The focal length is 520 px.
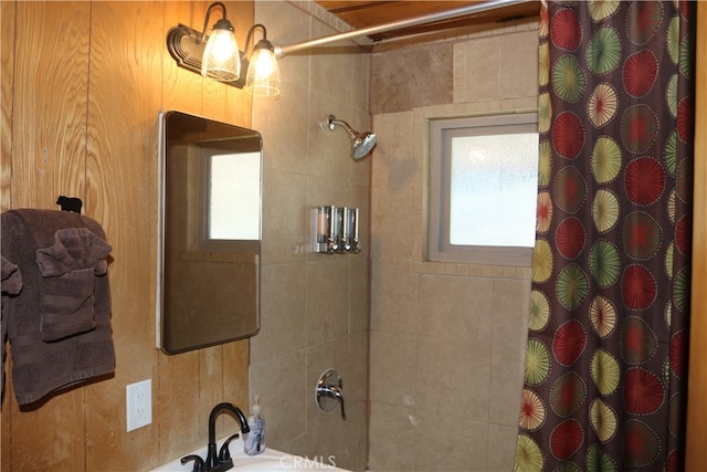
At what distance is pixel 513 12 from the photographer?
2.19 metres

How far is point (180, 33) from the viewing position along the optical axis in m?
1.52

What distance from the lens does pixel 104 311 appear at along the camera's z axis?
125 cm

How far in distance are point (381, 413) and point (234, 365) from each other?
1071 millimetres

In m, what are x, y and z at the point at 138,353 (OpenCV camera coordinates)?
(-0.59, 0.32, 1.44)

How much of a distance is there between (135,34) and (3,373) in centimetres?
90

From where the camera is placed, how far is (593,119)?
1.51 meters

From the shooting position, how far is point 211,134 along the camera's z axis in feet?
5.33

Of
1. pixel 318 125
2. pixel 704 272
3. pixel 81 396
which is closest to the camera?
pixel 704 272

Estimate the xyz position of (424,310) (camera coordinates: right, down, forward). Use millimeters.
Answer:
(336, 349, 2449)

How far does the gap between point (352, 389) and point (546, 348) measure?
1.17 m

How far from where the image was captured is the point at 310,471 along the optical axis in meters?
1.60

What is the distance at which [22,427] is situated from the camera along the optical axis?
46.0 inches

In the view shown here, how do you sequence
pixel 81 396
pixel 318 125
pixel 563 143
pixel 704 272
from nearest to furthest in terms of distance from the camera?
pixel 704 272 → pixel 81 396 → pixel 563 143 → pixel 318 125

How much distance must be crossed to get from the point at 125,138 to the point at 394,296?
1503mm

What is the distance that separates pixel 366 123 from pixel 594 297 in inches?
55.3

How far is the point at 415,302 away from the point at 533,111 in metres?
1.00

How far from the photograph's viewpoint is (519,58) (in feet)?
7.32

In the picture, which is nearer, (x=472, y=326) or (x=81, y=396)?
(x=81, y=396)

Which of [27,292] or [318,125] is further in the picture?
[318,125]

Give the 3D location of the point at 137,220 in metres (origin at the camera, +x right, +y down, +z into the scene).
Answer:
(-0.59, -0.04, 1.42)

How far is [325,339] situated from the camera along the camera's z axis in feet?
7.38

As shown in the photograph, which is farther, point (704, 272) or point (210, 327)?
point (210, 327)
